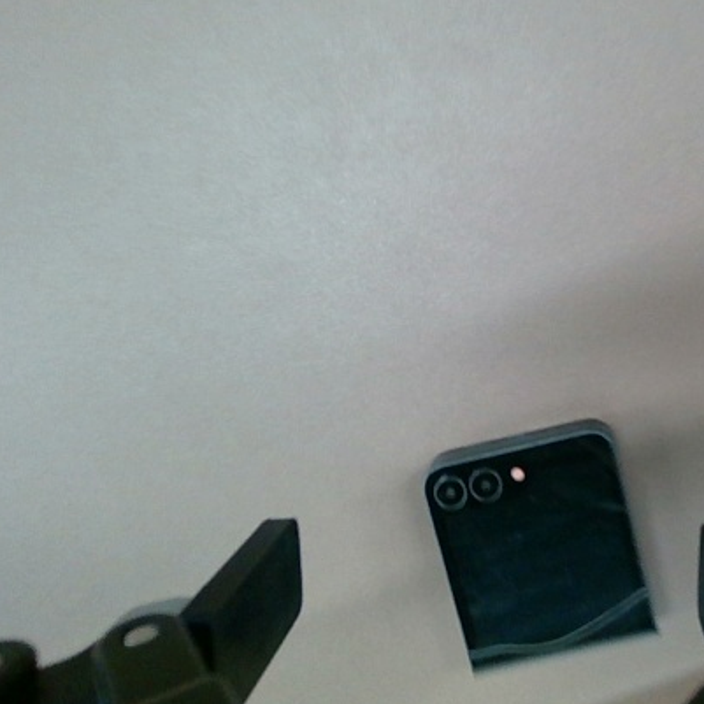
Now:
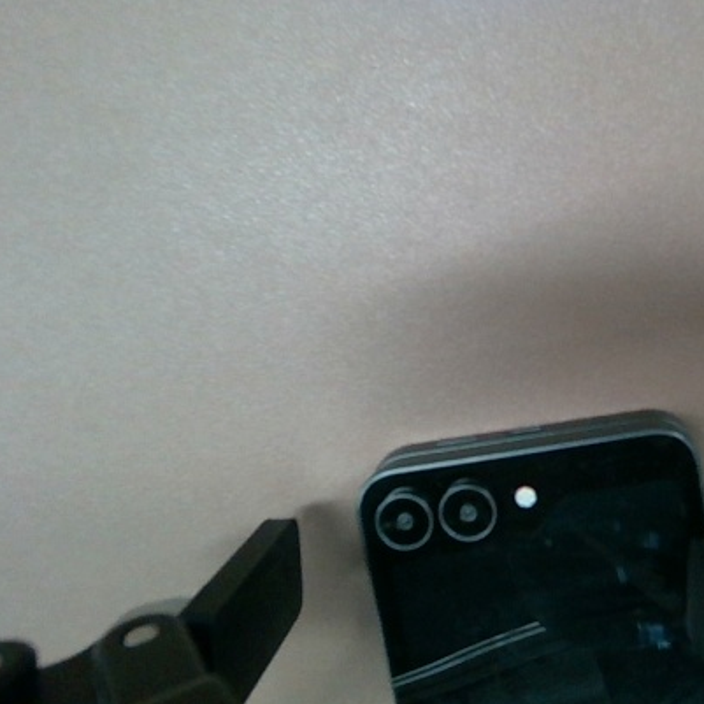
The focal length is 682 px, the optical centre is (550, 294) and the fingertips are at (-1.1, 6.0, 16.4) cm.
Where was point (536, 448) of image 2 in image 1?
[519, 446]
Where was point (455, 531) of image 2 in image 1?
[479, 495]
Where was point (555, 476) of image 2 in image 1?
[534, 461]
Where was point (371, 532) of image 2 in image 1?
[432, 500]
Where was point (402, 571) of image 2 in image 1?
[453, 521]
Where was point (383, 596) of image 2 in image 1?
[442, 537]
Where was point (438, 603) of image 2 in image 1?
[476, 539]
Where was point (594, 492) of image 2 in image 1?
[557, 469]
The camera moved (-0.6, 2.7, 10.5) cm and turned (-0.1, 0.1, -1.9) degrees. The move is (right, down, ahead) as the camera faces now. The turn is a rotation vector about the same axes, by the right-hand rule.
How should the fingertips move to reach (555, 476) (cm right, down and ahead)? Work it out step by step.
Same point in image 1: (534, 461)
Lens distortion: too large to triangulate
Depth by eye ~ 14.6 cm
Right of the camera = (x - centre x) * depth / focal length = (555 - 550) * 14.6 / 682 = 0.1 cm
Down from the camera = (y - centre y) * depth / focal length = (476 - 294) * 14.6 / 682 = 3.9 cm
Offset = (right, down, depth) - fingertips = (0.1, 3.9, 14.6) - (-1.1, 6.0, 16.4) = (1.2, -2.1, -1.8) cm
Between the fingers? no
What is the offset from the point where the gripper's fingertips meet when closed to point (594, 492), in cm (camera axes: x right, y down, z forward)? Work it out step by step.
Same point in image 1: (557, 469)
Lens distortion: too large to triangulate
Depth by eye ~ 14.6 cm
Right of the camera = (x - centre x) * depth / focal length = (594 - 550) * 14.6 / 682 = 0.9 cm
Down from the camera = (y - centre y) * depth / focal length = (492 - 294) * 14.6 / 682 = 4.2 cm
Offset = (right, down, depth) - fingertips = (0.9, 4.2, 14.6) - (-1.1, 6.0, 16.4) = (2.0, -1.8, -1.8) cm
Between the fingers? no
